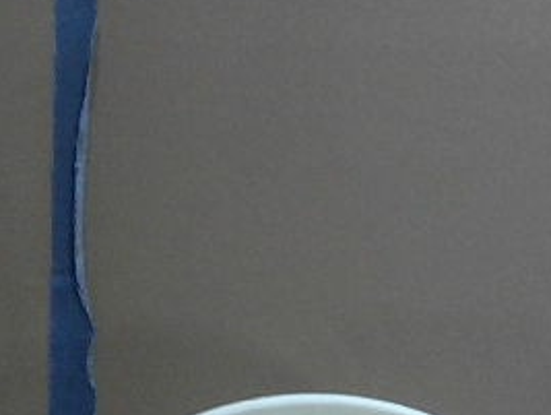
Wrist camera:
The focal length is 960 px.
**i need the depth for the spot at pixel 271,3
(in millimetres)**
~235 mm

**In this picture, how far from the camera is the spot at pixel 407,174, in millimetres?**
~229 mm

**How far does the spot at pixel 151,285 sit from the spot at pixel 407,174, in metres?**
~0.07 m

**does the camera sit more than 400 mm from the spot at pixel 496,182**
Nope

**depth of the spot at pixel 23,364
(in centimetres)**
~20 cm

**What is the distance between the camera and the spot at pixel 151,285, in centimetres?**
~21 cm

